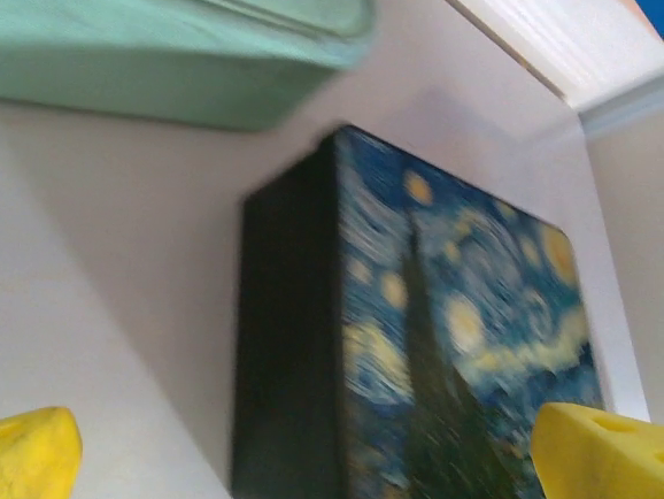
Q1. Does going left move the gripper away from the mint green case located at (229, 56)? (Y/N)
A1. N.

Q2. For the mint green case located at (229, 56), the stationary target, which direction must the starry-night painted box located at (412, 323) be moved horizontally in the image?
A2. Left.

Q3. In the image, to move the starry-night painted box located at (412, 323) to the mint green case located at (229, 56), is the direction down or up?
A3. Up.

